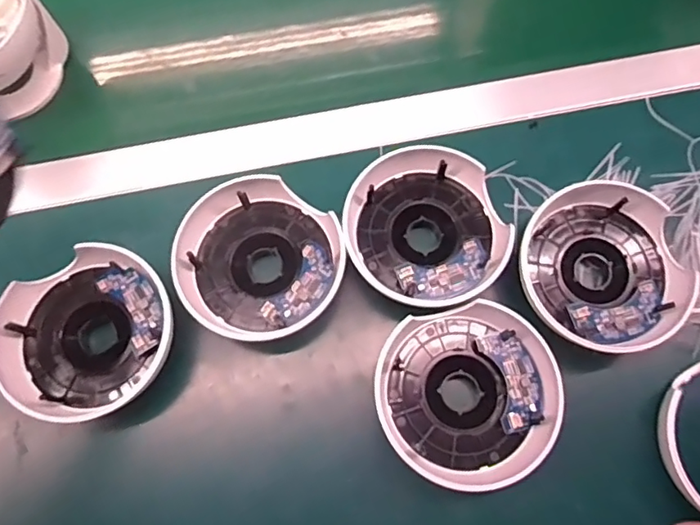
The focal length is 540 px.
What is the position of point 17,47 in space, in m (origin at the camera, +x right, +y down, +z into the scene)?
(-0.249, -0.161, 0.408)

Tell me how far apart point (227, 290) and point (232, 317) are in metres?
0.02

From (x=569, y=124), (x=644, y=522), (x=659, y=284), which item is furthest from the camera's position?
(x=569, y=124)

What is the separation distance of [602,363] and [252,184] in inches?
11.28

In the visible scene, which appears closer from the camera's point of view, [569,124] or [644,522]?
[644,522]

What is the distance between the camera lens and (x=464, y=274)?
38.6 centimetres

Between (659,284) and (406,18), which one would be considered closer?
(659,284)

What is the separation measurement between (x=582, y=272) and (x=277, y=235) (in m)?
0.23

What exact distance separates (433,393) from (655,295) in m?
0.17

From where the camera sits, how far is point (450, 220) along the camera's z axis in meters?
0.41

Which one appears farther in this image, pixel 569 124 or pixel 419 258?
pixel 569 124

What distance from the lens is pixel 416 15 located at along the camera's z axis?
0.49 meters

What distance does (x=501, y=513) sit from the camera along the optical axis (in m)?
0.38

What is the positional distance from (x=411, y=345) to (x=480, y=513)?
0.12 m

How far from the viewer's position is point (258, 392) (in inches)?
15.12

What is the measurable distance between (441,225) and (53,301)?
288 millimetres

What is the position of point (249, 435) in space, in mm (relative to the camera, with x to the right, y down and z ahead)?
(-71, 122, 384)

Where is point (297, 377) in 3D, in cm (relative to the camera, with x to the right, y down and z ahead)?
(-3.7, 8.1, 38.6)

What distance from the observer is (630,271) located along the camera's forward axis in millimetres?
393

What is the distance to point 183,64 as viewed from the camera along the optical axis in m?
0.48

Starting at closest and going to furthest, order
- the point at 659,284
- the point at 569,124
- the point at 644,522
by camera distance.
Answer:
the point at 644,522 → the point at 659,284 → the point at 569,124

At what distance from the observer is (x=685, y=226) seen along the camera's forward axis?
0.42m

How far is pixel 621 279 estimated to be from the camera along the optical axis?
0.39 meters
